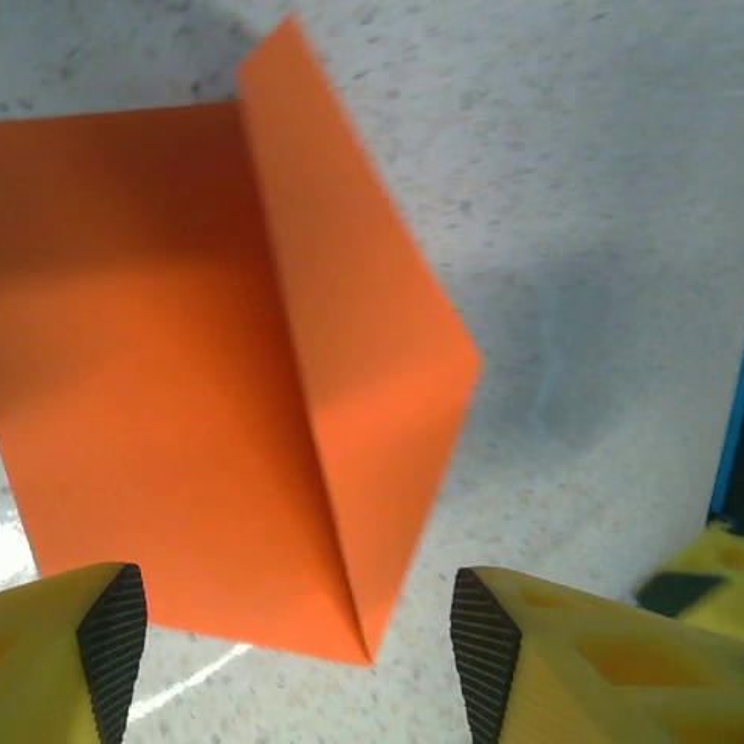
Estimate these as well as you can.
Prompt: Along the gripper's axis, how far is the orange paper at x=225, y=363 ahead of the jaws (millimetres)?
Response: The approach depth from the fingertips to the orange paper at x=225, y=363 is about 65 millimetres.

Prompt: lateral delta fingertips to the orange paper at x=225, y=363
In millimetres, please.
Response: The lateral move that lines the hand up with the orange paper at x=225, y=363 is 18 millimetres left.

